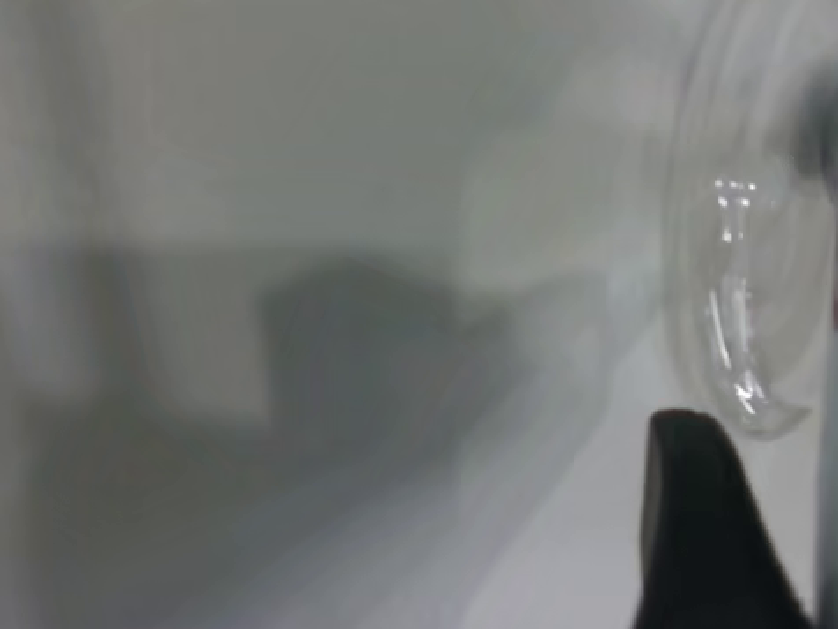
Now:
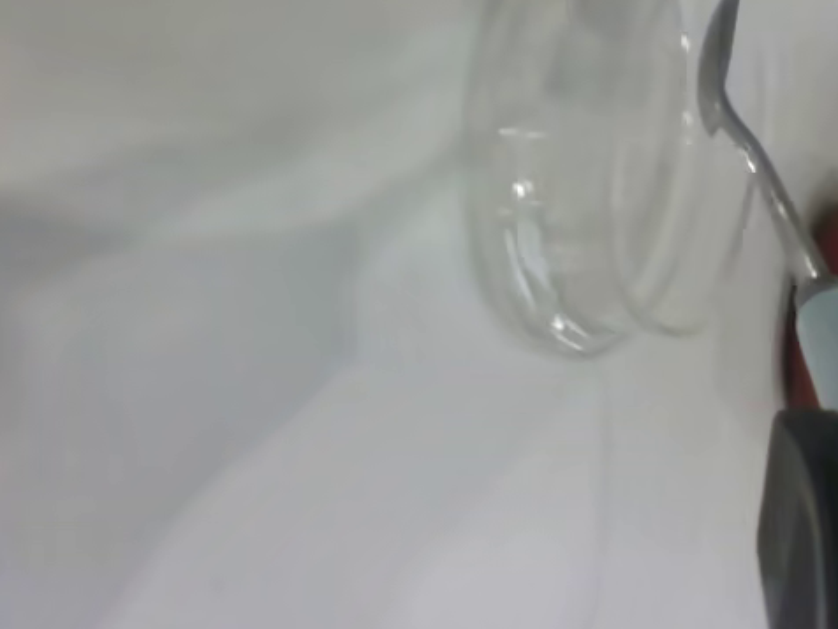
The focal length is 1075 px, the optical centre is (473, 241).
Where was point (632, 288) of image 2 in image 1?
[811, 346]
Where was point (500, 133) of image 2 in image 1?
[713, 171]
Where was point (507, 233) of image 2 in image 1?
[712, 293]
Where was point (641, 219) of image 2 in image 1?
[823, 268]
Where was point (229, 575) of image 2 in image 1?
out of view
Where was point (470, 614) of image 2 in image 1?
out of view
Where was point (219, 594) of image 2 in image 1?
out of view
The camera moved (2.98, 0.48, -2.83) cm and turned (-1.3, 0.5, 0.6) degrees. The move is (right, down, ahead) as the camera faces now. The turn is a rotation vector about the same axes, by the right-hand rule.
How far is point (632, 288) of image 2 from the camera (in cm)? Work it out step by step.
Same point in image 1: (811, 346)
Lens distortion: small
Without the rotation = (811, 346) rotated by (1.3, -0.5, -0.6) degrees = (801, 318)
Parallax in x = 801 − 632 = 169 px
Pixels from centre = 801 − 473 = 328 px
Depth = (focal length × move right − pixels from centre × move ahead) / parallax = (1075 × 2.98 − 328 × (-2.83)) / 169 = (3203.5 − (-928.24)) / 169 = 4131.74 / 169 = 24.4 cm
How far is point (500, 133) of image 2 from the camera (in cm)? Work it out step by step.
Same point in image 1: (713, 171)
Lens distortion: small
Without the rotation = (713, 171) rotated by (1.3, -0.5, -0.6) degrees = (703, 144)
Parallax in x = 703 − 500 = 203 px
Pixels from centre = 703 − 473 = 230 px
Depth = (focal length × move right − pixels from centre × move ahead) / parallax = (1075 × 2.98 − 230 × (-2.83)) / 203 = (3203.5 − (-650.9)) / 203 = 3854.4 / 203 = 19.0 cm
